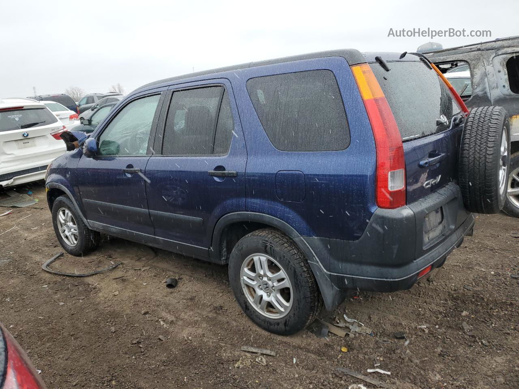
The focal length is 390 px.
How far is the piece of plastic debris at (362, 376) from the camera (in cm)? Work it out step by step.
Opposite edges: (337, 367), (387, 387)
Physical span ≈ 32.7 cm
Span in the image = sqrt((387 - 337)^2 + (387 - 367)^2) = 54 px
Depth = focal length * physical span / span in the image = 390 * 32.7 / 54 = 236.2 cm
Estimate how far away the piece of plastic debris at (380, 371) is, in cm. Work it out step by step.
Opposite edges: (367, 369), (390, 372)
Physical span ≈ 14.9 cm
Span in the image = sqrt((390 - 367)^2 + (372 - 369)^2) = 23 px
Depth = focal length * physical span / span in the image = 390 * 14.9 / 23 = 252.7 cm
